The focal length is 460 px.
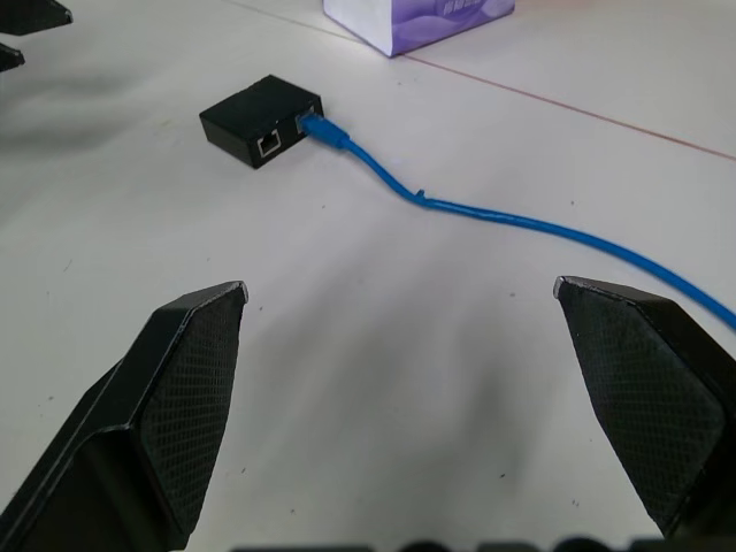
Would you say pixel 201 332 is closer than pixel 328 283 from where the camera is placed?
Yes

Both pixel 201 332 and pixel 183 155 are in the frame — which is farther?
pixel 183 155

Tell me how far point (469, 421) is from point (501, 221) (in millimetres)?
100

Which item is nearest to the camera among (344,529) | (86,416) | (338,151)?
(86,416)

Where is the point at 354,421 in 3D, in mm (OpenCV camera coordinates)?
(-3, 51, 158)

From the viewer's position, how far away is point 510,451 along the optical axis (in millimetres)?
143

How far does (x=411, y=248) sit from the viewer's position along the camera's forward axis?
20.8 centimetres

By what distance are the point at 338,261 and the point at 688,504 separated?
16.0cm

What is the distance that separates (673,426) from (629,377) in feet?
0.04

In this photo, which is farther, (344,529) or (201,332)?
(344,529)

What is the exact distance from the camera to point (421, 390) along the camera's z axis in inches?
6.39

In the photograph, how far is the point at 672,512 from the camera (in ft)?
0.22

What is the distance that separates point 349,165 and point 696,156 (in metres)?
0.19

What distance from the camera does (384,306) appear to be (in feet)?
0.62

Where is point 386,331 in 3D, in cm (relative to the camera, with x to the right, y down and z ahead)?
(1.0, 2.2, 18.0)

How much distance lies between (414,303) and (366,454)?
6.4 cm

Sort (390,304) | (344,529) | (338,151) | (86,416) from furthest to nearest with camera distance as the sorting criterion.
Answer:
(338,151) > (390,304) > (344,529) > (86,416)

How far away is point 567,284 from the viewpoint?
0.326 ft

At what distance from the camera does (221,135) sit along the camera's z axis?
0.831 ft

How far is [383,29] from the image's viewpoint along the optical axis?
0.32 m

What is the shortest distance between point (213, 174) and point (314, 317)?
0.403ft

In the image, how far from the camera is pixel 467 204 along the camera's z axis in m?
0.22

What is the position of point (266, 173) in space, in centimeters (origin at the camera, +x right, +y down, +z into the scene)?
(-5.4, -5.8, 25.6)
